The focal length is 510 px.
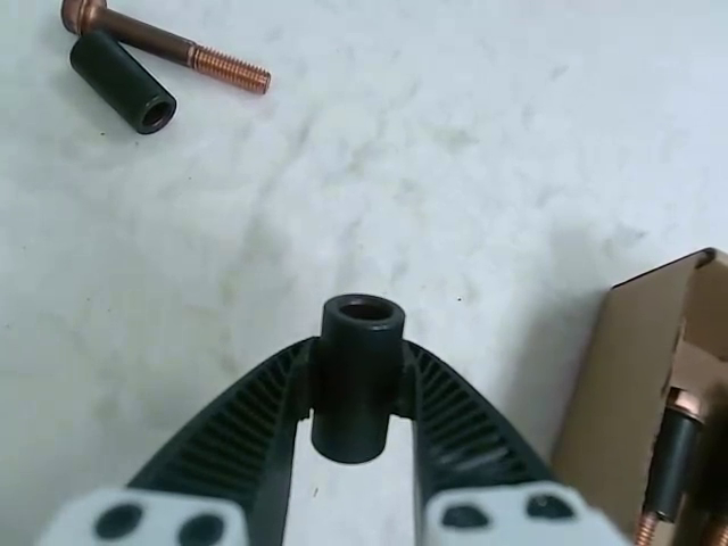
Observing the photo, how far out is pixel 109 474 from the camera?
154 mm

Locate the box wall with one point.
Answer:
(648, 377)

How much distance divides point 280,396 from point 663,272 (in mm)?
140

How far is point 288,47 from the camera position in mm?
212

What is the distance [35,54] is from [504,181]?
186mm

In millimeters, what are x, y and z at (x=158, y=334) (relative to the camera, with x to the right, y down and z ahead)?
(-71, 20, 168)

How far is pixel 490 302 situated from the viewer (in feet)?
0.65

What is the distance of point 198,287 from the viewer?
0.18m

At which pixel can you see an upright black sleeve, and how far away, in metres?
(358, 381), 0.117 metres

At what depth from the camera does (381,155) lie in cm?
20.6

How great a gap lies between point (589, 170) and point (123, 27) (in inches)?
7.66

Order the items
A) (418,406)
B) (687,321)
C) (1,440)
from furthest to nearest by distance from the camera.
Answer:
(687,321) > (1,440) > (418,406)

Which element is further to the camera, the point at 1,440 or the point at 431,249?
the point at 431,249

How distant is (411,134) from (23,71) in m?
0.15

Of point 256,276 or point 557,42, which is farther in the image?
point 557,42

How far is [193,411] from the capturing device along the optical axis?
16.4 centimetres

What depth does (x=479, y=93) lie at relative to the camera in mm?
226

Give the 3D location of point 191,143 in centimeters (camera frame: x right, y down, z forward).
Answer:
(-6.8, -4.8, 19.1)

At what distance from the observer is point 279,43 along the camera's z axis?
0.21 meters
